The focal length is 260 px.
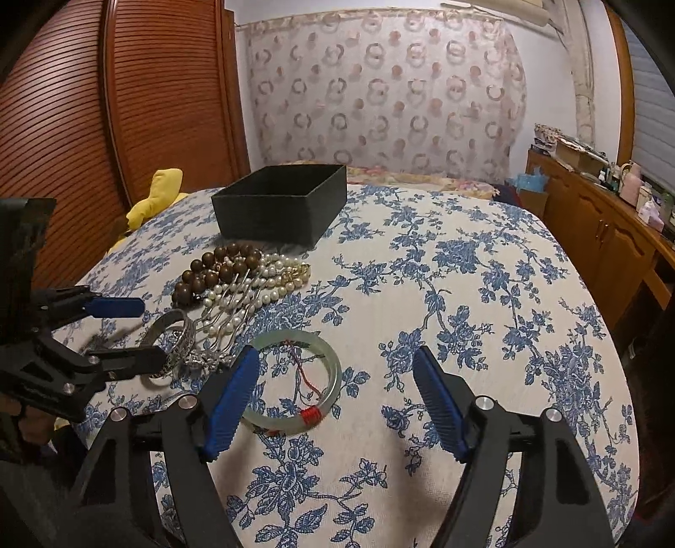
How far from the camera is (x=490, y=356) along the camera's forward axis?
150 millimetres

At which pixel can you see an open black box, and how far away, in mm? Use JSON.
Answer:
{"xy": [283, 202], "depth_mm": 243}

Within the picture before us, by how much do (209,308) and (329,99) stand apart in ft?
7.115

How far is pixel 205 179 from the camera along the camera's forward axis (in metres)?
1.103

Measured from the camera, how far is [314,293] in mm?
215

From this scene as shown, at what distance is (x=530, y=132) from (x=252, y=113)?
2449 millimetres

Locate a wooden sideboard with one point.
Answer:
[612,236]

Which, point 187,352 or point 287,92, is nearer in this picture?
point 187,352

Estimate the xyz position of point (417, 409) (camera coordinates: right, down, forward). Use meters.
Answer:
(0.046, 0.071, 0.131)

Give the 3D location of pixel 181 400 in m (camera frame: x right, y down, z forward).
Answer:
(-0.051, 0.038, 0.068)

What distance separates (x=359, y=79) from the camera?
1.572m

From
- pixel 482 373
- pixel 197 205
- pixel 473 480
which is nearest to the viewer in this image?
pixel 473 480

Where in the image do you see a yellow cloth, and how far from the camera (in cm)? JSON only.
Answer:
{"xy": [160, 194], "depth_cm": 59.8}

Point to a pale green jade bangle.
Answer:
(295, 380)

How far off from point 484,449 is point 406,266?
19.4 cm

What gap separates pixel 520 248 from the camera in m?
0.250

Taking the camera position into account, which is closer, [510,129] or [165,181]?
[165,181]

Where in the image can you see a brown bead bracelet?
[220,270]

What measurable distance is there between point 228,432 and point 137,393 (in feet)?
0.439

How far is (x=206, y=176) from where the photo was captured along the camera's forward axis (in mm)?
1101

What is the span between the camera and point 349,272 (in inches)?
9.13

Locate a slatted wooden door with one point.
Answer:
[85,127]

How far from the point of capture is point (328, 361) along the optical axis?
0.157 meters
